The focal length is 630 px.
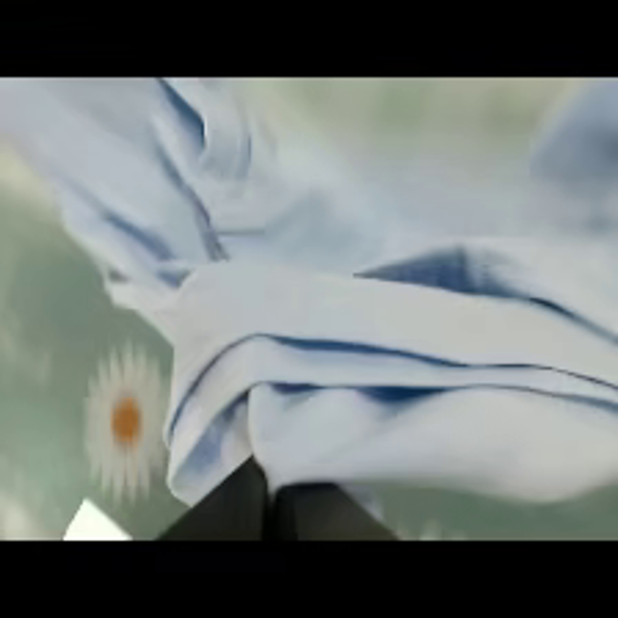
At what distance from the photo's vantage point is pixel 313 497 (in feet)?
0.509

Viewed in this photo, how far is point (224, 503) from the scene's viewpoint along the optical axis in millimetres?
152

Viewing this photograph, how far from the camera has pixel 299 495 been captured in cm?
16.1
